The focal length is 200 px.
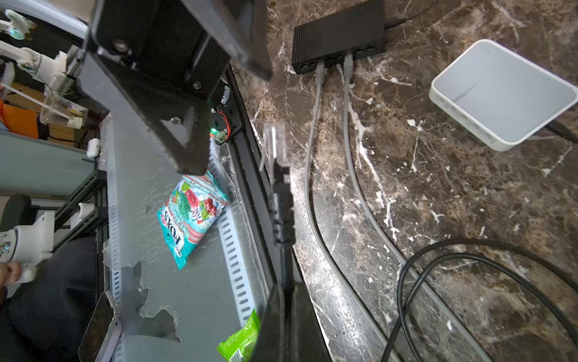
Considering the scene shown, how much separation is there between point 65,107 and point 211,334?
2.705 ft

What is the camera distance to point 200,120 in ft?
0.440

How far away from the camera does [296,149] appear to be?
0.332m

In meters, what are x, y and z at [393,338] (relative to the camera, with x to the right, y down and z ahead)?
(0.118, 0.169, 0.229)

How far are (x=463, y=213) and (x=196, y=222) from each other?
388mm

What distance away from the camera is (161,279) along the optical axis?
1.387 ft

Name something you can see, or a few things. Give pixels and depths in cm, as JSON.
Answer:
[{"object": "black switch", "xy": [339, 33], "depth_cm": 30.0}, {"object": "white box", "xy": [503, 94], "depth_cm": 20.7}]

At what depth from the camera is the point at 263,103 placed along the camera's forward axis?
0.381 m

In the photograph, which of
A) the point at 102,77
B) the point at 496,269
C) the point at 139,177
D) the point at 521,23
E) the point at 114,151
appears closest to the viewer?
the point at 102,77

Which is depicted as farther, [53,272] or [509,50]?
[53,272]

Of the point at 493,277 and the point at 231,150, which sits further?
the point at 231,150

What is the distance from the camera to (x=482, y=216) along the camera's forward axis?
21.5 centimetres

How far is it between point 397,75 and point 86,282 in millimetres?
848

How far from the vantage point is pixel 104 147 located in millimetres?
650

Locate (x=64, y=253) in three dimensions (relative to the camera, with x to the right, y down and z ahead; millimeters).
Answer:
(-644, 199, 579)

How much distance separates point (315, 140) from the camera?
1.048ft

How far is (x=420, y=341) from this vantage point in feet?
0.727

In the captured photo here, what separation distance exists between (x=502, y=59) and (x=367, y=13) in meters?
0.169
